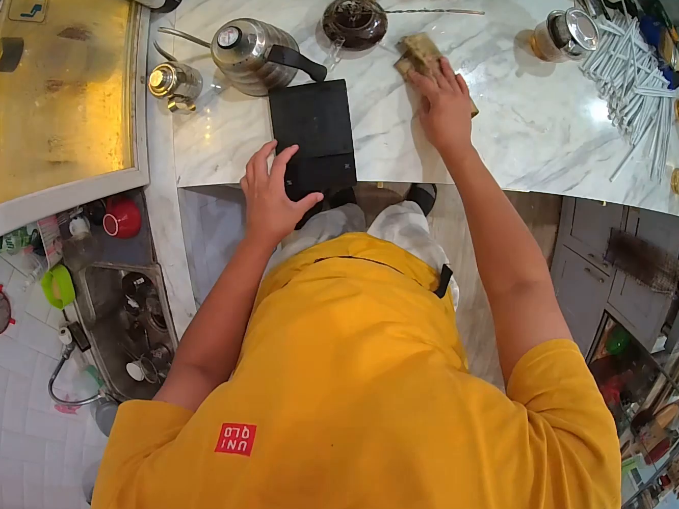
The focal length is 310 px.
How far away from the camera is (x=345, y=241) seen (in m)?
0.52

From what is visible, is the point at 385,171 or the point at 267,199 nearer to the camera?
the point at 267,199

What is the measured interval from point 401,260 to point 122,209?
564mm

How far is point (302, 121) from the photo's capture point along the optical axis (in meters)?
0.48

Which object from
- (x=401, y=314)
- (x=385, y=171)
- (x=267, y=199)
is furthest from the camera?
(x=385, y=171)

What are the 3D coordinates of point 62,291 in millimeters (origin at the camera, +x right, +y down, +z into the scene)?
(-799, 110, 638)

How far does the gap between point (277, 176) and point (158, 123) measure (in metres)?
0.31

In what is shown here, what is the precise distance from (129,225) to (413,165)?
59.2cm

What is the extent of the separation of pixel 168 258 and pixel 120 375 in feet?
2.18

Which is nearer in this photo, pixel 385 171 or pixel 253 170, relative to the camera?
pixel 253 170

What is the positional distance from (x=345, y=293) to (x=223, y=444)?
202 millimetres

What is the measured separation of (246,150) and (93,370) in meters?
0.99

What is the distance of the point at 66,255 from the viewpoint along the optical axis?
23.16 inches

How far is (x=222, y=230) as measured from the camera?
794 mm

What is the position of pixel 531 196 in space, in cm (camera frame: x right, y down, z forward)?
(92.3, -27.4, 128.1)

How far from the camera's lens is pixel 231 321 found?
424 mm

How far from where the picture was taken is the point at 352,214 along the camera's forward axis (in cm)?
119.1

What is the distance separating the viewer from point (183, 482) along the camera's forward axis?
15.1 centimetres

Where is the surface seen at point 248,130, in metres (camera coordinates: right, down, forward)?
(-0.160, -0.223, 0.515)

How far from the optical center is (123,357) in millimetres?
882

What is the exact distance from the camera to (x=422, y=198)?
1329mm

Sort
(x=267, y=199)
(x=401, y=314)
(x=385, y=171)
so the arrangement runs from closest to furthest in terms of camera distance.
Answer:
(x=401, y=314), (x=267, y=199), (x=385, y=171)
